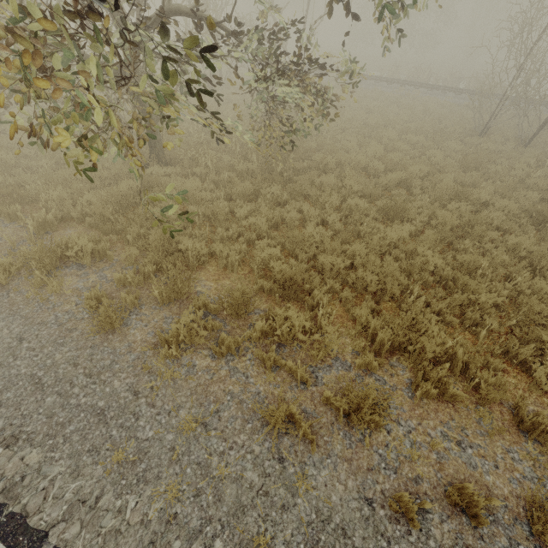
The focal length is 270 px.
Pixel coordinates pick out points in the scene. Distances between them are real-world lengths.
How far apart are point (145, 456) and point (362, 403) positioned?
2.60 meters

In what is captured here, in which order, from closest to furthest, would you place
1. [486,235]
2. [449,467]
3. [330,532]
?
[330,532], [449,467], [486,235]

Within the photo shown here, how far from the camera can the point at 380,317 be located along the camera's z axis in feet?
16.1

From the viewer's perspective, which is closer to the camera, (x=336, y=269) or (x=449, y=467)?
(x=449, y=467)

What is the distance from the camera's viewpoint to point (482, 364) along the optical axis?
4469mm

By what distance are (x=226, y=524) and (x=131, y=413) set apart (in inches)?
64.0

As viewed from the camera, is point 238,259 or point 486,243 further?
point 486,243

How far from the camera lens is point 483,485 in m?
3.12

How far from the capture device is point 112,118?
8.79ft

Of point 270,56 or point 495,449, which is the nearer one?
point 495,449

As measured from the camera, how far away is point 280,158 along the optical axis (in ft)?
26.9

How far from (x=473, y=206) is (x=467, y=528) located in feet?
25.6

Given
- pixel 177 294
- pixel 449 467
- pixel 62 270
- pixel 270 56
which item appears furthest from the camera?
pixel 270 56

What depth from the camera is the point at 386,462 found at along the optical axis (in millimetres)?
3211

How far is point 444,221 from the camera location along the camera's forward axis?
267 inches

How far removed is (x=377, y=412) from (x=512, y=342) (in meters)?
2.87

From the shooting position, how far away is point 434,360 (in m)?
4.46

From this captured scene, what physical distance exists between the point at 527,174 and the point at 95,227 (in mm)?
14757

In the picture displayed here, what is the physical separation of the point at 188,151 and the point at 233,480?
8225 mm

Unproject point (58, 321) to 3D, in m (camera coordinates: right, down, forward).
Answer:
(-3.32, 0.73, 4.22)

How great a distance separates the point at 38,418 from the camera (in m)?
3.25

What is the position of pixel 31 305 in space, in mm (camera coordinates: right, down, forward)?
(-3897, 502, 4398)

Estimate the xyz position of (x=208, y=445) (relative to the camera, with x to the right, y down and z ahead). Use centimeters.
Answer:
(-76, 200, 319)
